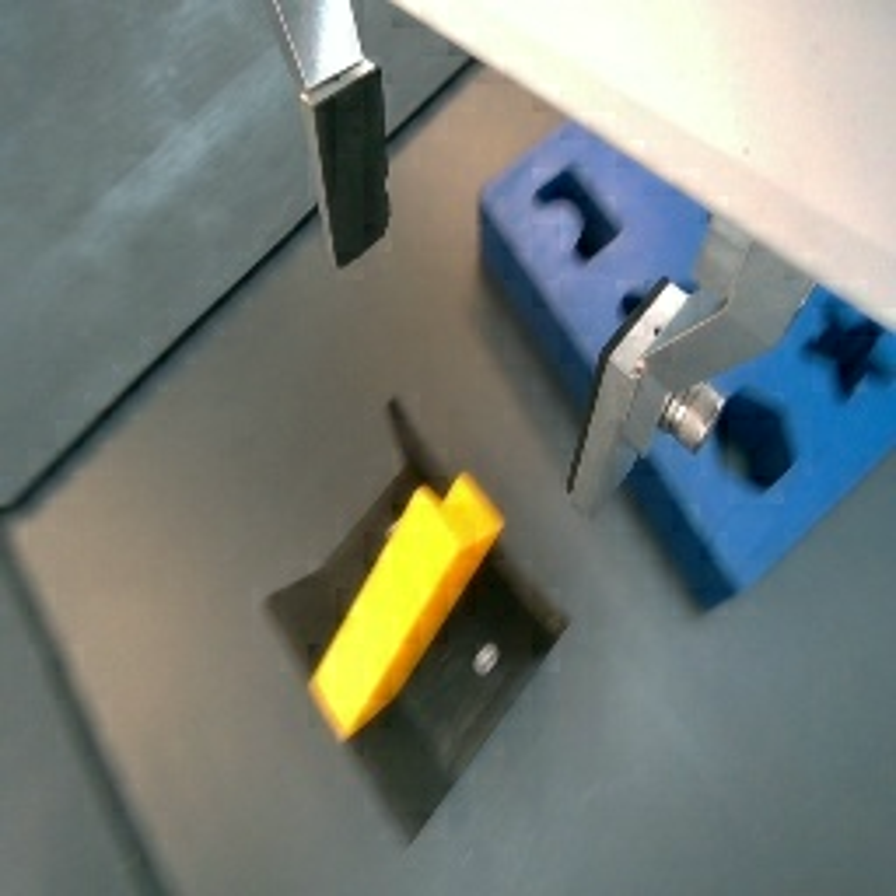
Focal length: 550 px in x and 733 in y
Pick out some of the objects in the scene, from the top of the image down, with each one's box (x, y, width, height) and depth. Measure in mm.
blue shape sorter box: [480, 126, 416, 480], 330 mm
yellow plastic block: [308, 472, 196, 266], 232 mm

